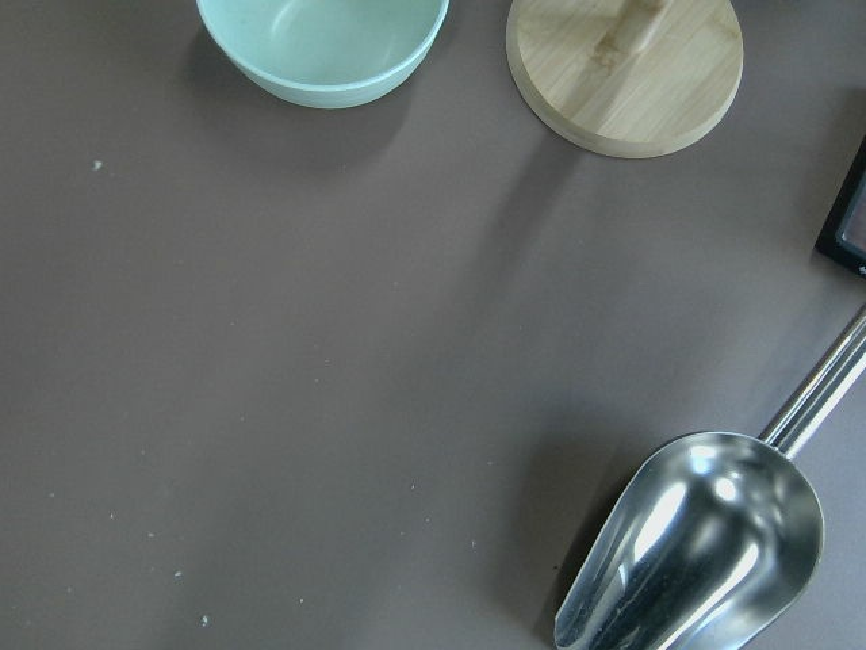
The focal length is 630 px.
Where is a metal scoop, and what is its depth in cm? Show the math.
Location: (705, 551)
Edges: (661, 448), (822, 538)
Span in the image = √((822 − 661)² + (538 − 448)²) = 184 px
Real span ≈ 8.6 cm
Distance = focal length × real span ÷ span in the image = 630 × 8.6 ÷ 184 = 29.4 cm
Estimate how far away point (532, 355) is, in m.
0.354
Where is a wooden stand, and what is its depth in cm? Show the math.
Location: (629, 77)
Edges: (514, 79), (739, 79)
Span in the image = 739 − 514 = 225 px
Real span ≈ 14.0 cm
Distance = focal length × real span ÷ span in the image = 630 × 14.0 ÷ 225 = 39.2 cm
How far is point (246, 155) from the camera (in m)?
0.366
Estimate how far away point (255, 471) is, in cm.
33.1
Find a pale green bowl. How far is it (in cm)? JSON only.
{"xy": [317, 53], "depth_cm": 37.5}
